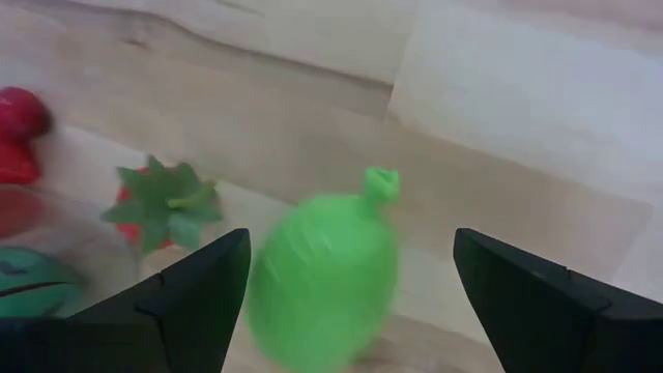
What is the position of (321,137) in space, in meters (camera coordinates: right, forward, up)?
(-0.004, 0.131, 0.018)

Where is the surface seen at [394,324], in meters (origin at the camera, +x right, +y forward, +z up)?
(0.027, 0.142, -0.059)

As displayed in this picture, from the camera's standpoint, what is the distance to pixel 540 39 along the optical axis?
10.8 cm

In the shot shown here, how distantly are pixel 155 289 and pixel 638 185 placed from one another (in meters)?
0.146

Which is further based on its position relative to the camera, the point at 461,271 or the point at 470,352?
the point at 470,352

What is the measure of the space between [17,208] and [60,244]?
0.096ft

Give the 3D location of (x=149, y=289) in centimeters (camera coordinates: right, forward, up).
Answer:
(-3.6, 6.6, -2.1)

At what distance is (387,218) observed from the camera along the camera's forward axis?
132 millimetres

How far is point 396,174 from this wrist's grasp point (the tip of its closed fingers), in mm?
31

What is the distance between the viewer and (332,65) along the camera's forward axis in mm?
124

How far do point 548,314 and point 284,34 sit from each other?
0.385ft

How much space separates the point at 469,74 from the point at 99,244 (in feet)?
0.602

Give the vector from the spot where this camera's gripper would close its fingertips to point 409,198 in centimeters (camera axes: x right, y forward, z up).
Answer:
(1.9, 2.0, 1.3)

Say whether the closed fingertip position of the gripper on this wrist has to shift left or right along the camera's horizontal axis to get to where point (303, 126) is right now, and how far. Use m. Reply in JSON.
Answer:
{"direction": "left", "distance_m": 0.021}

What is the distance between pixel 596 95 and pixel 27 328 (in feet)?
0.477

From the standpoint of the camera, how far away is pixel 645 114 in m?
0.107

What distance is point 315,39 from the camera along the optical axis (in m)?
0.123

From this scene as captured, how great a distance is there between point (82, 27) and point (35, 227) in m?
0.106

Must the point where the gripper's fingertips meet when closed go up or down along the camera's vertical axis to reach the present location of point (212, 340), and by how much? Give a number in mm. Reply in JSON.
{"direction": "down", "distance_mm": 18}

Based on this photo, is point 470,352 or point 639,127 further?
point 470,352

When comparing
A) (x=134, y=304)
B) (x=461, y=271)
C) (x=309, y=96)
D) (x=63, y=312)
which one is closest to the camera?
(x=134, y=304)

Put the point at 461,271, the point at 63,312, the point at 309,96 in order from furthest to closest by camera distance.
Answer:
the point at 63,312 > the point at 309,96 > the point at 461,271

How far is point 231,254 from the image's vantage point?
0.286 ft

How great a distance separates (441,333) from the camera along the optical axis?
0.139 metres

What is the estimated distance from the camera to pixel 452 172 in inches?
4.85

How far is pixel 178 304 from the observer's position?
6.3cm

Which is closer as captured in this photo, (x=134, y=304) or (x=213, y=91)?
(x=134, y=304)
